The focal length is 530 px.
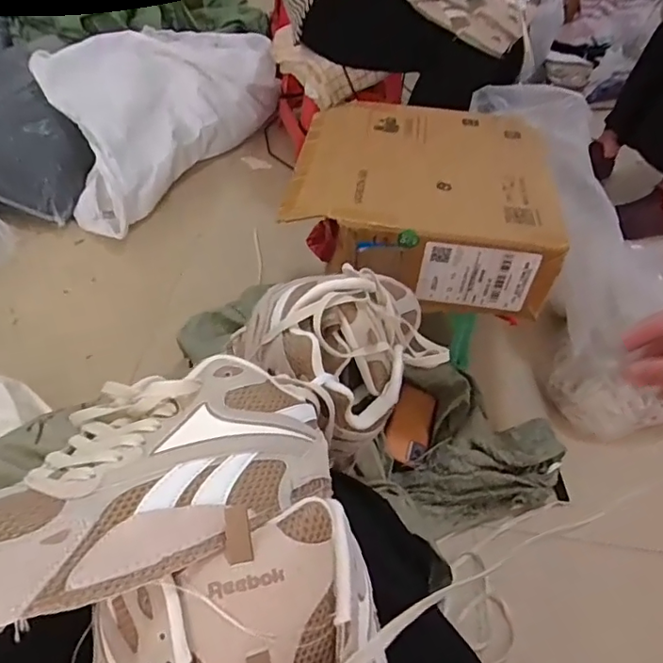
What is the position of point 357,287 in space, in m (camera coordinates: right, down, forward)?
(0.021, -0.036, 0.431)

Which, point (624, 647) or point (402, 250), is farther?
point (624, 647)

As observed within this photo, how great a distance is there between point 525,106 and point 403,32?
363mm

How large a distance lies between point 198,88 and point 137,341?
726 millimetres

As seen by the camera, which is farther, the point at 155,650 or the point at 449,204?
the point at 449,204

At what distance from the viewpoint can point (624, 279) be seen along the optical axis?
34.81 inches

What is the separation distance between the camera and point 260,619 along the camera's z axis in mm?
237

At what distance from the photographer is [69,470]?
0.896 ft

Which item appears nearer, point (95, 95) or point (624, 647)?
point (624, 647)

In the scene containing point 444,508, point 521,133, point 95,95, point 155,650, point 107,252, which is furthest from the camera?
point 95,95

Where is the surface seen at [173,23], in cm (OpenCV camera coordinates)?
(-52.5, -102.7, 177.1)

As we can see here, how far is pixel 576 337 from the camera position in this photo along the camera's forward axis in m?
0.904

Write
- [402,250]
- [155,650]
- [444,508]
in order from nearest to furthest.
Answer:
[155,650], [402,250], [444,508]

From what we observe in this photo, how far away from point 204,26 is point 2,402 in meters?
1.516

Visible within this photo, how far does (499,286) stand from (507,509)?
0.346 m

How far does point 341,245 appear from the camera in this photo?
2.473ft

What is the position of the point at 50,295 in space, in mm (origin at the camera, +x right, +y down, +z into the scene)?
(-565, -73, 1065)

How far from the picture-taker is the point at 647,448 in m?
0.837

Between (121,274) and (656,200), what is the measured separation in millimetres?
1312

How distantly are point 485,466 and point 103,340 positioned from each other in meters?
0.736

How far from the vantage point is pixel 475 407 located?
88.6 centimetres

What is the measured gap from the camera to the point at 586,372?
89.6 cm

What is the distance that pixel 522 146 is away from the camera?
2.867 feet
